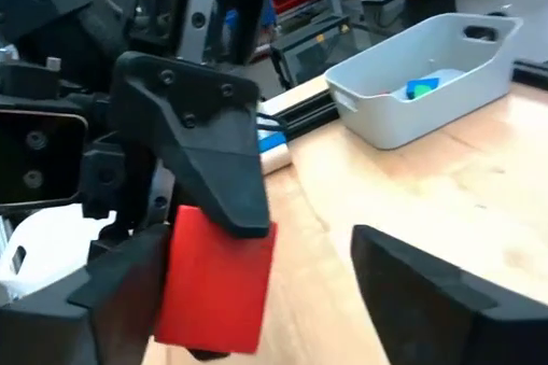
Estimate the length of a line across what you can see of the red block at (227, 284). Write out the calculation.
Real span ≈ 2.7 cm
Opposite edges: (168, 273), (266, 291)
Span in the image = √((266 − 168)² + (291 − 273)²) = 100 px
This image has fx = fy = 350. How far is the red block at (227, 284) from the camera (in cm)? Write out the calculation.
Distance from the camera = focal length × real span ÷ span in the image = 350 × 2.7 ÷ 100 = 9.5 cm
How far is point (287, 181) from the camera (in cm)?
46.7
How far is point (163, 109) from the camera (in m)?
0.12
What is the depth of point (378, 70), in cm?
50.8
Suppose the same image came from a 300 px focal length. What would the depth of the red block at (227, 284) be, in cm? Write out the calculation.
Distance from the camera = focal length × real span ÷ span in the image = 300 × 2.7 ÷ 100 = 8.1 cm
